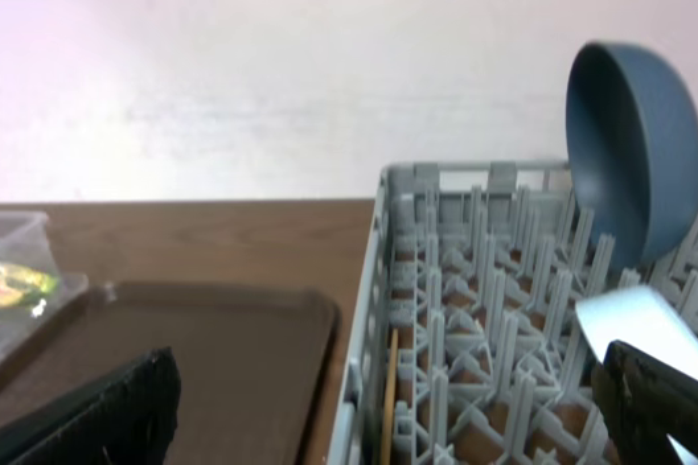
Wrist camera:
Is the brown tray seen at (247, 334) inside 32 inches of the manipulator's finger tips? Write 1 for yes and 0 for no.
1
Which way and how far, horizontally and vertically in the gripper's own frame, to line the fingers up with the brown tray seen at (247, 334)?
left 5.3 inches and down 8.1 inches
